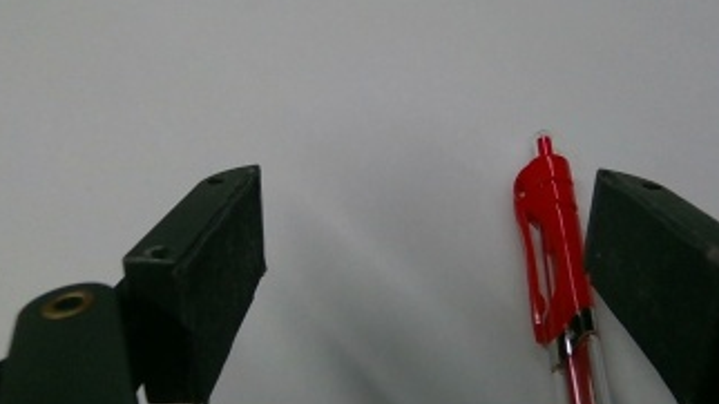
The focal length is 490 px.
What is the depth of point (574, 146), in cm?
14.7
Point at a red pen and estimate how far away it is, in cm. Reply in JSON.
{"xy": [554, 262], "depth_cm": 11.8}
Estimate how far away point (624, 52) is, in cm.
16.7
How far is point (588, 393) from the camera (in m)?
0.101
